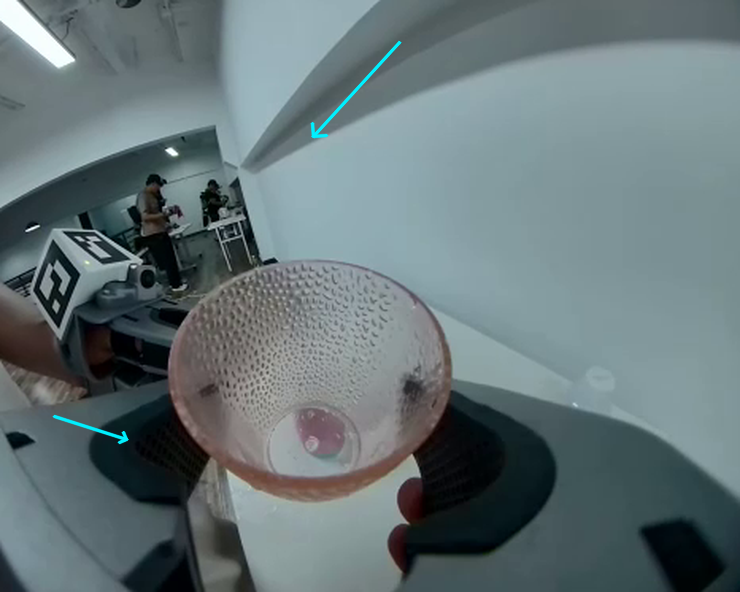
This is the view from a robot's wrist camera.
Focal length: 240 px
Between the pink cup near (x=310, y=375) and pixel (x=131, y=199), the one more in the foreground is the pink cup near (x=310, y=375).
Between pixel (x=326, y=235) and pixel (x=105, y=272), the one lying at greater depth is pixel (x=326, y=235).
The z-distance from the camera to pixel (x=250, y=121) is 1.3m.
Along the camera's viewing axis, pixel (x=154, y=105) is 1.7m out.
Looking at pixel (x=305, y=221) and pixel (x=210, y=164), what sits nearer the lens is pixel (x=305, y=221).
